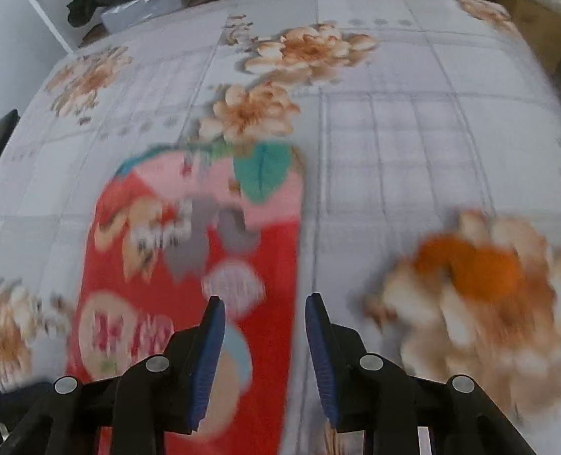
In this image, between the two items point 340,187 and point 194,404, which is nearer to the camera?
point 194,404

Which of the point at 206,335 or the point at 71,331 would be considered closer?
the point at 206,335

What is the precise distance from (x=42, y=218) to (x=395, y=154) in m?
0.278

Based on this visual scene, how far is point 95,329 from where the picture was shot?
0.155 meters

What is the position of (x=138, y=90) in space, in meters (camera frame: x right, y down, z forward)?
(-0.137, -0.135, 0.259)

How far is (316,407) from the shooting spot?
122mm

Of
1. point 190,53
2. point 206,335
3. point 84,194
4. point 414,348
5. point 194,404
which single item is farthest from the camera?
point 190,53

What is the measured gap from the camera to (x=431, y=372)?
0.119m

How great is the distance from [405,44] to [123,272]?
11.02 inches

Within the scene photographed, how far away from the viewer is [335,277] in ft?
0.485

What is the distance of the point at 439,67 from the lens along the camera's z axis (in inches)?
7.86

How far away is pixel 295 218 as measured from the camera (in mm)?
164

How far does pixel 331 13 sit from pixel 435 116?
173 mm

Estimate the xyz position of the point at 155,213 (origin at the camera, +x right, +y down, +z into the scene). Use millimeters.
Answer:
(-76, -8, 178)

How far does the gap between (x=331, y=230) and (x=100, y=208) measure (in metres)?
0.155

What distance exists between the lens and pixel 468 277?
0.418ft

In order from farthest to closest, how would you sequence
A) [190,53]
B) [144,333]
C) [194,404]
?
[190,53], [144,333], [194,404]

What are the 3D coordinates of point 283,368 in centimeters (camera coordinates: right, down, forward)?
(0.2, 6.5, 13.2)

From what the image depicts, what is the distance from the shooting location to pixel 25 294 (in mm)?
179

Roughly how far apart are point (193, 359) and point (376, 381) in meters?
0.052

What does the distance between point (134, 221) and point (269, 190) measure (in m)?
0.087

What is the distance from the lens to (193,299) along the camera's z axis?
0.153 m

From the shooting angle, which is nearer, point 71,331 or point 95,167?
point 71,331
